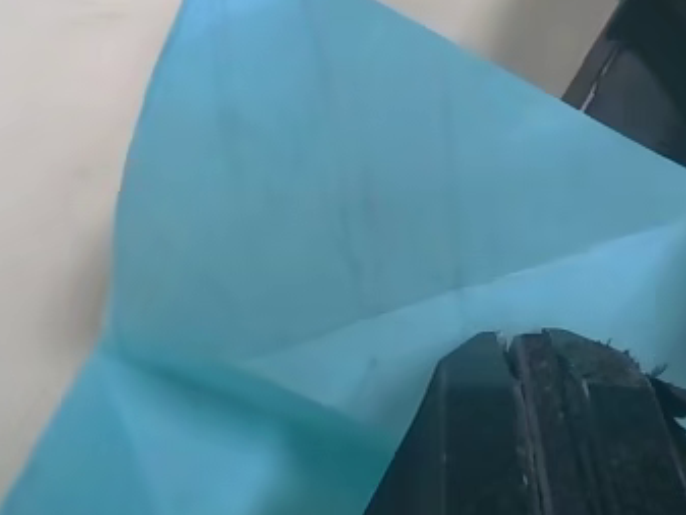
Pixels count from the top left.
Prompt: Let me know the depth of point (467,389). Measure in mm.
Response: 72 millimetres.

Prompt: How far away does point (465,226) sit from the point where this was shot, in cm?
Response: 9.5 centimetres.

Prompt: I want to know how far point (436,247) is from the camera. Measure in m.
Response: 0.095 metres.

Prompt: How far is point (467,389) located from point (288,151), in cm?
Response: 3.7 centimetres.

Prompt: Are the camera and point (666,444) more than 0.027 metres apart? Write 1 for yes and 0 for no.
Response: 1

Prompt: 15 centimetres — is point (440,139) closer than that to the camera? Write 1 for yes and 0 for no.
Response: 1

